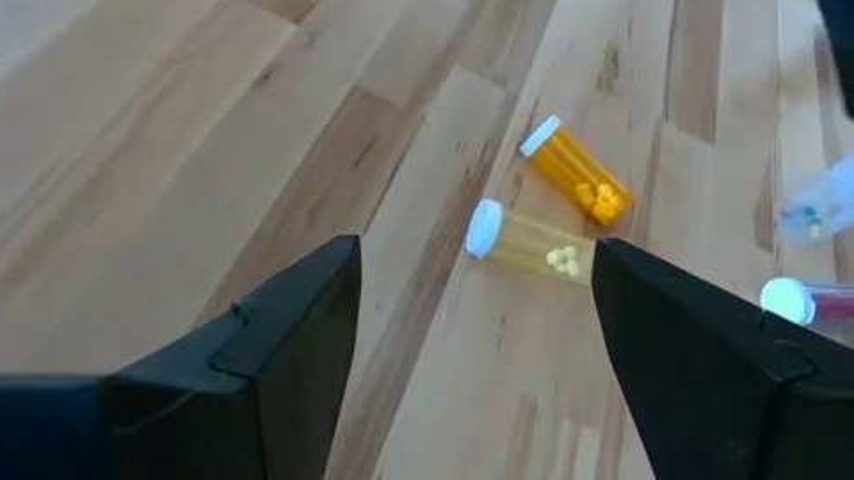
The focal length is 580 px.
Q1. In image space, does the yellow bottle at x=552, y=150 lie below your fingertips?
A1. no

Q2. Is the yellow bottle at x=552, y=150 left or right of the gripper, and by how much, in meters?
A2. 0.051 m to the right

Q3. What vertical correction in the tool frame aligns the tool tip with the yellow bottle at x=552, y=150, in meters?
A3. 0.042 m down

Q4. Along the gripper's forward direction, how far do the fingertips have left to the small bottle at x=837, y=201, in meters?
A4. approximately 0.203 m

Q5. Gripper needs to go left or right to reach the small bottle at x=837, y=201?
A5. right

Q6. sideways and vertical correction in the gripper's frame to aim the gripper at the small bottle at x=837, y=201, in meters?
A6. 0.218 m to the right, 0.076 m down

